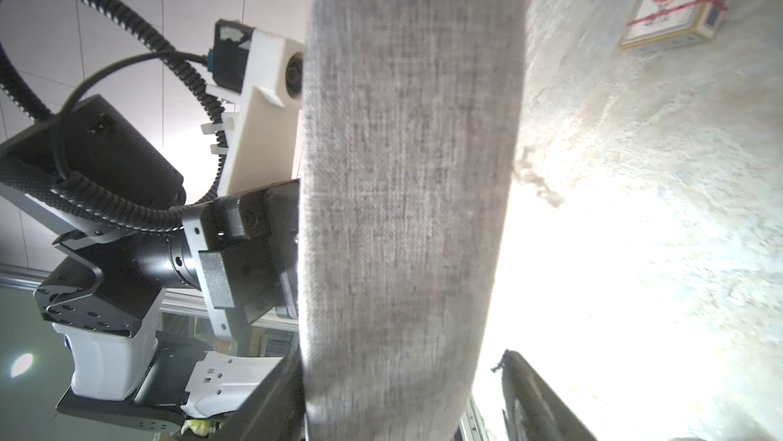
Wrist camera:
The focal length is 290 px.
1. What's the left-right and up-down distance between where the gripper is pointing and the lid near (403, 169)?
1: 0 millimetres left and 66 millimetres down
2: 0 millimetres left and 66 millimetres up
2
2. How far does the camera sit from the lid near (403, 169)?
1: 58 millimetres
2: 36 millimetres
1
